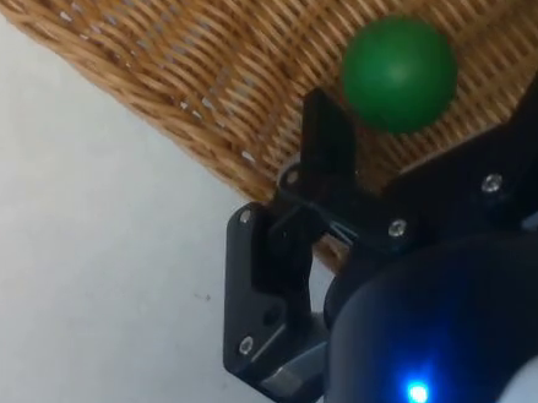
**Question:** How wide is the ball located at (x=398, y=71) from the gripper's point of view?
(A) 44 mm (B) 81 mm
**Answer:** A

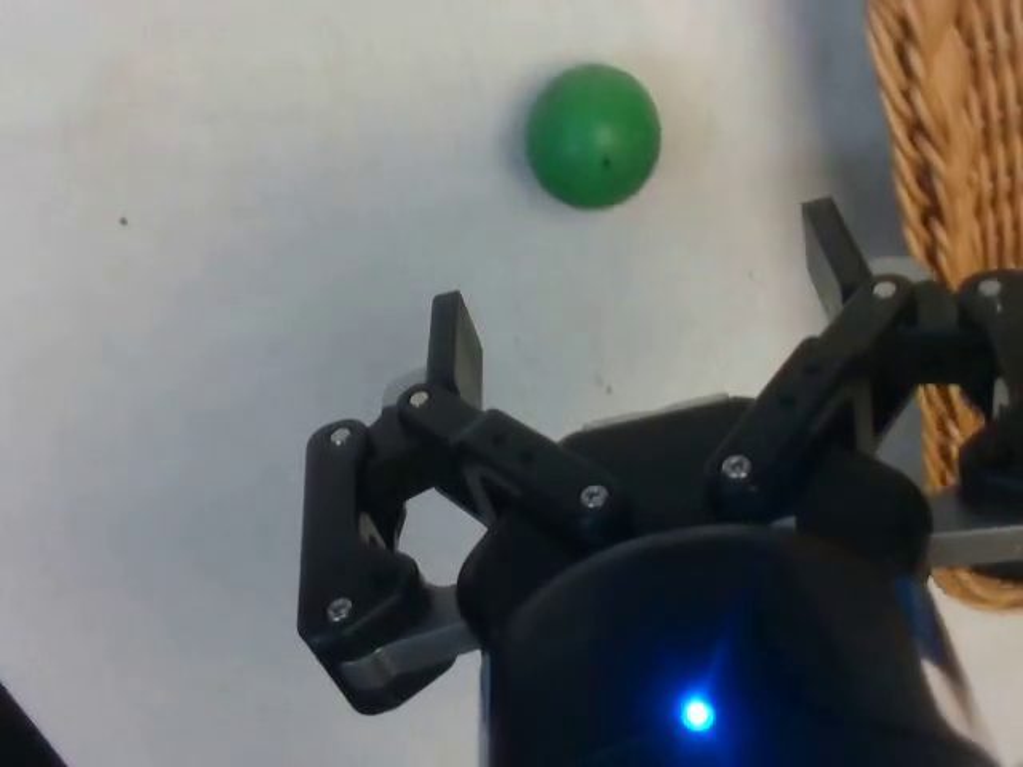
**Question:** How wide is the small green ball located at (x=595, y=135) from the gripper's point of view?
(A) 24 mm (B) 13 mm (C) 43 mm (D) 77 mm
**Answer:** C

